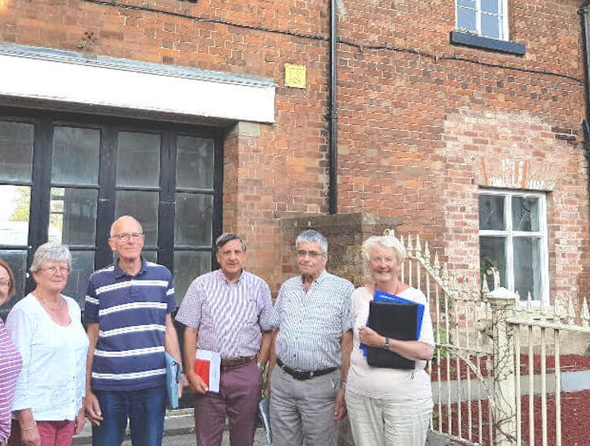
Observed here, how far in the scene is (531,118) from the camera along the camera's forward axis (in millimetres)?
9114

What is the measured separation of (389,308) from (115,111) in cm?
411

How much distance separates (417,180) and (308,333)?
14.9 ft

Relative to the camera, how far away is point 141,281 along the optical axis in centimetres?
398

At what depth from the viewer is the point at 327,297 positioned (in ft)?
13.2

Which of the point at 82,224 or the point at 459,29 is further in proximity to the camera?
the point at 459,29

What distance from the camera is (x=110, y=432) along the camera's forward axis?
3830 millimetres

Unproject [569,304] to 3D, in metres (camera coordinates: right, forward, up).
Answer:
(3.71, 9.12, -1.08)

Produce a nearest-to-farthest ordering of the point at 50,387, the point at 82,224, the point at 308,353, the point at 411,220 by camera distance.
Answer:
the point at 50,387 → the point at 308,353 → the point at 82,224 → the point at 411,220

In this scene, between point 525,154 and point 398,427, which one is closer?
point 398,427

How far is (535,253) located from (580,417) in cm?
329

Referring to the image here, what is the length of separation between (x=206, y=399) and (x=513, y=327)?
7.18 feet

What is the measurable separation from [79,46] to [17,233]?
1940 millimetres

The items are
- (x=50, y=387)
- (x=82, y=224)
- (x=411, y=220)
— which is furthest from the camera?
(x=411, y=220)

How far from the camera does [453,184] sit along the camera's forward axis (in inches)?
331

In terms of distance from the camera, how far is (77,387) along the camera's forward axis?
3.47m

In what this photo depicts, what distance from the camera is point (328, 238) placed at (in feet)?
21.6

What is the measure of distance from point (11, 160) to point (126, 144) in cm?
116

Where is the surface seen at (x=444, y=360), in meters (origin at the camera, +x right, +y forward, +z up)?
(1.64, 7.38, -1.49)

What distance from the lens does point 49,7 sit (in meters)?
6.19

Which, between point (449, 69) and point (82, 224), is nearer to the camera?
point (82, 224)

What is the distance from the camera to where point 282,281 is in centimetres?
709

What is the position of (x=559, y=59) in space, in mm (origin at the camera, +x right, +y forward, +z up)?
(3802, 9415, 2363)
